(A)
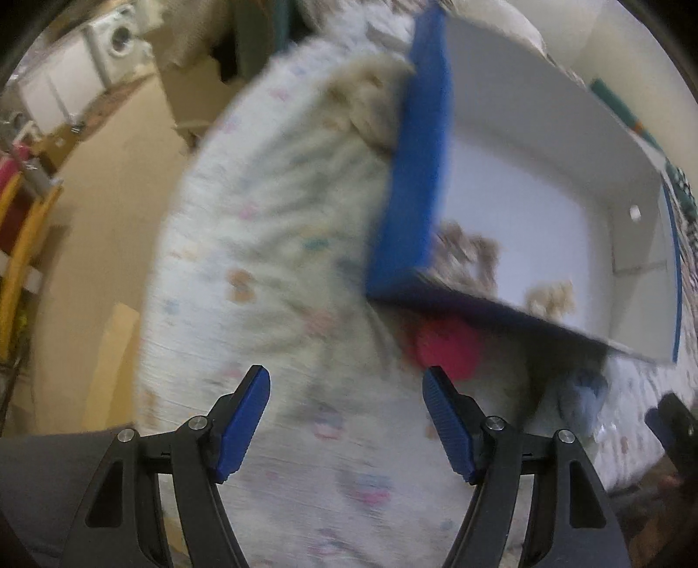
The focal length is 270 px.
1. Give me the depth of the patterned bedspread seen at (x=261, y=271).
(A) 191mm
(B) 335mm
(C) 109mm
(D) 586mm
(A)
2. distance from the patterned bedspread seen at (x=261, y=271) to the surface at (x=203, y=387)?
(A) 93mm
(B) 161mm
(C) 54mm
(A)
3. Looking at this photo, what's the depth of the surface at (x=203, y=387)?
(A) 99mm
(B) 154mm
(B)
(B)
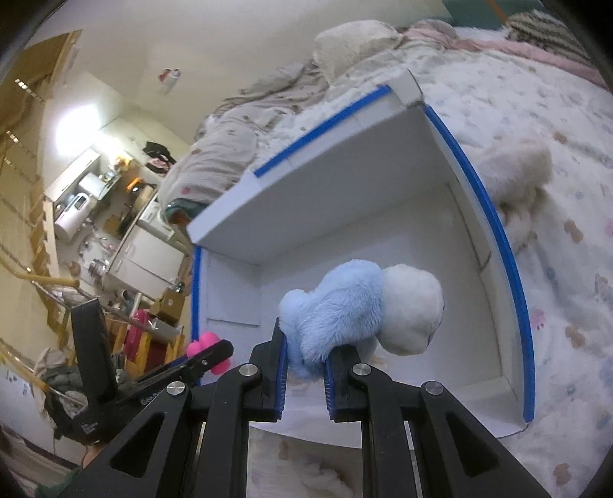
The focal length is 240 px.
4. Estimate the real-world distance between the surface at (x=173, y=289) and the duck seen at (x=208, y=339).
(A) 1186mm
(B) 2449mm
(B)
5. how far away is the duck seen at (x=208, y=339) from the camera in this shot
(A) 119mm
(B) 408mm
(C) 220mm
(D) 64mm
(C)
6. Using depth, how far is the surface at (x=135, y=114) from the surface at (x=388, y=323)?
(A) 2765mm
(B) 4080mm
(B)
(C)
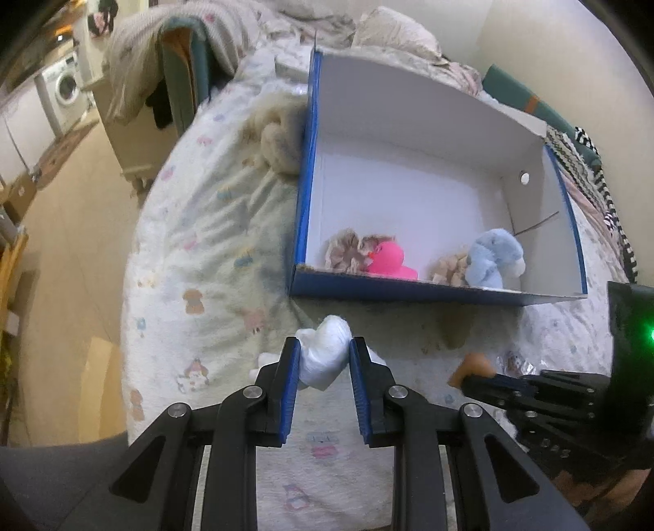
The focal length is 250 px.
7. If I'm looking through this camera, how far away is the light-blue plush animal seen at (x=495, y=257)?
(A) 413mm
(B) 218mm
(B)
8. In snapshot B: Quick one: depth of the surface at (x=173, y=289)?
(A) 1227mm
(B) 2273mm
(B)
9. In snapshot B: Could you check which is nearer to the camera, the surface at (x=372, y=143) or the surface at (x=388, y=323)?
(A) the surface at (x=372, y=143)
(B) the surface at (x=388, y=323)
(B)
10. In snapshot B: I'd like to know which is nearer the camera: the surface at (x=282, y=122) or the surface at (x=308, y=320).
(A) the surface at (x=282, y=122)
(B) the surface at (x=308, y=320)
(B)
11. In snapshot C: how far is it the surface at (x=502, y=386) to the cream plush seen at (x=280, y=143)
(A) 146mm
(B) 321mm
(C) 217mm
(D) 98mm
(B)
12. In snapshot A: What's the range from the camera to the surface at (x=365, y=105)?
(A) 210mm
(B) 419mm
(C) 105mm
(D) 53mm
(A)
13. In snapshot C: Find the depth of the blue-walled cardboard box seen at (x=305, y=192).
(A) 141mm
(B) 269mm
(A)
